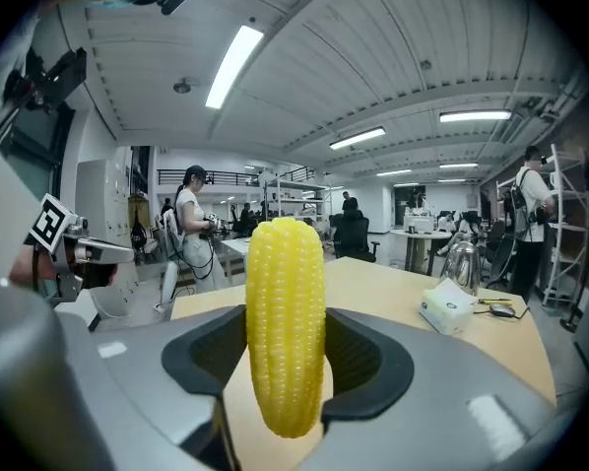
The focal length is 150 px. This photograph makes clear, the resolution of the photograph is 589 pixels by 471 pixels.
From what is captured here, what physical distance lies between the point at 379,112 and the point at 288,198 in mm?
2454

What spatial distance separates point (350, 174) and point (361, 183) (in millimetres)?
543

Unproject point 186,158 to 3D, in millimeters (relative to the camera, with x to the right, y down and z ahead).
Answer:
(-4957, -3597, 5424)

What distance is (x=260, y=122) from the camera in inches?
92.18

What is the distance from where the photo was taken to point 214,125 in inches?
81.03

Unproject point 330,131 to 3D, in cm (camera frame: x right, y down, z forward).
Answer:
(69.1, -194.5, 241.8)

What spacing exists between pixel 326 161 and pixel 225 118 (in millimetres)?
3433

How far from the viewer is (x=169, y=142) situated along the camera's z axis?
86.21 inches

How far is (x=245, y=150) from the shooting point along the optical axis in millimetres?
3068

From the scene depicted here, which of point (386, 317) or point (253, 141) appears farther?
point (253, 141)

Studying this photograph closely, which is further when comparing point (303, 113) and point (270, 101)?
point (303, 113)

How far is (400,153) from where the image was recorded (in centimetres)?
333.3

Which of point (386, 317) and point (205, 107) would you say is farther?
point (205, 107)

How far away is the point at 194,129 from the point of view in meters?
2.144

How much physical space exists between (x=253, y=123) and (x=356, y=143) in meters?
2.491

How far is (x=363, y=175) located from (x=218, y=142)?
4.628 metres

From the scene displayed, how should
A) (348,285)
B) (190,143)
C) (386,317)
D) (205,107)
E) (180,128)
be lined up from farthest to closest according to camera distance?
(190,143), (180,128), (205,107), (348,285), (386,317)

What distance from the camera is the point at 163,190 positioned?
525.4cm

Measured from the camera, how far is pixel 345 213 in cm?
233.5

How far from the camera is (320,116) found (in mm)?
2254

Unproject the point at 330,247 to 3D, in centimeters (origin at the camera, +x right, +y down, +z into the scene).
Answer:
(95.0, 32.4, 385.4)

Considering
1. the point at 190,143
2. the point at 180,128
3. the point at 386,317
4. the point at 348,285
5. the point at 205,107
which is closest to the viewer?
the point at 386,317

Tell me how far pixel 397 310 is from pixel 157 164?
8.426 meters
